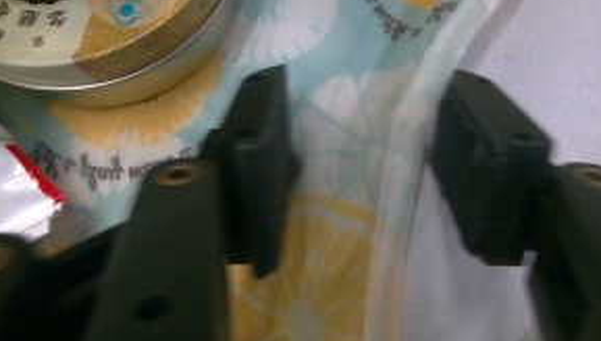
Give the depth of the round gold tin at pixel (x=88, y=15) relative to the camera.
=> It's 9.3 centimetres away.
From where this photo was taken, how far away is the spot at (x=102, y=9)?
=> I'd estimate 9.3 centimetres.
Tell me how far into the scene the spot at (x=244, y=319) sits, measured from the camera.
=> It's roughly 9.8 centimetres from the lens.
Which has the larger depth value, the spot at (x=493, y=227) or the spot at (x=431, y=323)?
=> The spot at (x=431, y=323), by depth.
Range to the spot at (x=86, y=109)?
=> It's roughly 11.2 centimetres from the lens.
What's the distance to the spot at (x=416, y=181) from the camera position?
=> I'd say 10.4 centimetres.
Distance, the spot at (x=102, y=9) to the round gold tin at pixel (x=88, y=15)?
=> Around 0.3 centimetres, point to point.
